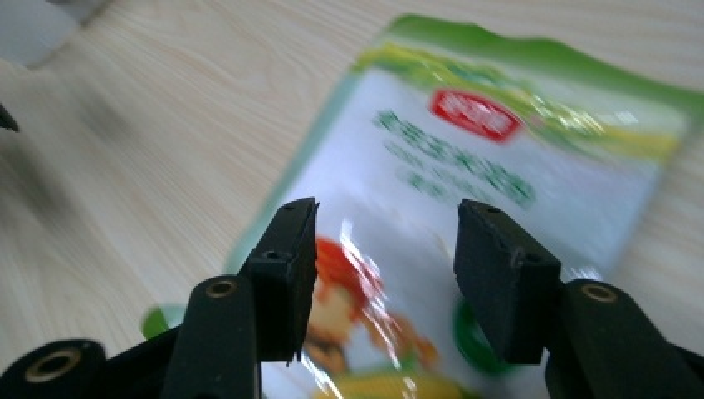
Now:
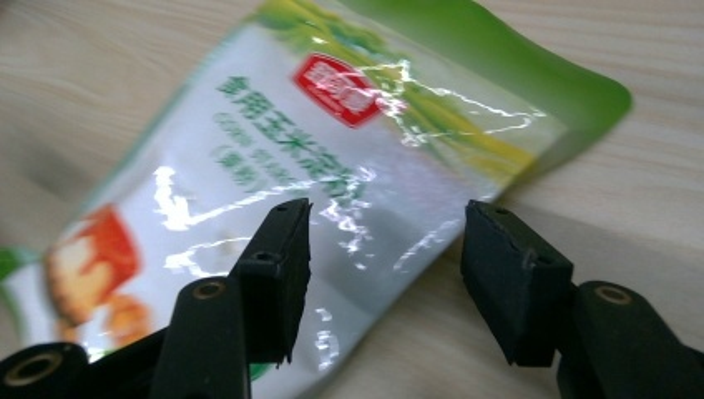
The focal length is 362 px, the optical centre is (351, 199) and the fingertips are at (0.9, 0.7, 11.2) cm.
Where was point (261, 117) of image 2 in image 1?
[423, 142]
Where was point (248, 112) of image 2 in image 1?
[410, 140]
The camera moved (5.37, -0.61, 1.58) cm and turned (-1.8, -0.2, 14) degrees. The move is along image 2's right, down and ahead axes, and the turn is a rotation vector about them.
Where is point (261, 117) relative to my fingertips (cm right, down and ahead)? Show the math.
Match in image 1: (423, 142)
Lens distortion: small
Without the rotation = (423, 142) rotated by (1.8, 0.2, -14) degrees = (407, 114)
Parallax in x = 407 - 261 = 146 px
Pixels from centre = 407 - 351 = 56 px
Depth = (focal length · move right - pixels from centre · move ahead) / parallax = (362 · 5.37 - 56 · 1.58) / 146 = (1943.94 - 88.48) / 146 = 1855.46 / 146 = 12.7 cm
Right of the camera = (x - centre x) · depth / focal length = (261 - 351) · 12.7 / 362 = -3.2 cm
Down from the camera = (y - centre y) · depth / focal length = (117 - 199) · 12.7 / 362 = -2.9 cm
Offset = (right, down, depth) - fingertips = (-3.2, -2.9, 12.7) - (0.9, 0.7, 11.2) = (-4.1, -3.6, 1.5) cm
Would closing now pinch that exact spot? no
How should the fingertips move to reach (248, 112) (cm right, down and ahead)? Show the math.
Match in image 1: (410, 140)
Lens distortion: small
Without the rotation = (410, 140) rotated by (1.8, 0.2, -14) degrees = (394, 116)
Parallax in x = 394 - 248 = 146 px
Pixels from centre = 394 - 351 = 43 px
Depth = (focal length · move right - pixels from centre · move ahead) / parallax = (362 · 5.37 - 43 · 1.58) / 146 = (1943.94 - 67.94) / 146 = 1876 / 146 = 12.8 cm
Right of the camera = (x - centre x) · depth / focal length = (248 - 351) · 12.8 / 362 = -3.6 cm
Down from the camera = (y - centre y) · depth / focal length = (112 - 199) · 12.8 / 362 = -3.1 cm
Offset = (right, down, depth) - fingertips = (-3.6, -3.1, 12.8) - (0.9, 0.7, 11.2) = (-4.5, -3.8, 1.6) cm
Would closing now pinch that exact spot? no
